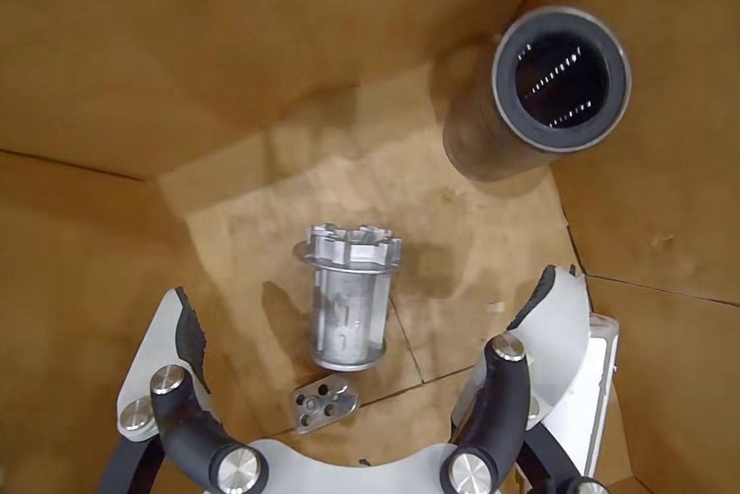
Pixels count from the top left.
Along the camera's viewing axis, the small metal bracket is 17.9 centimeters out.
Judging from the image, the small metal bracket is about 3.6 centimeters long.
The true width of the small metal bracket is 2.4 centimeters.
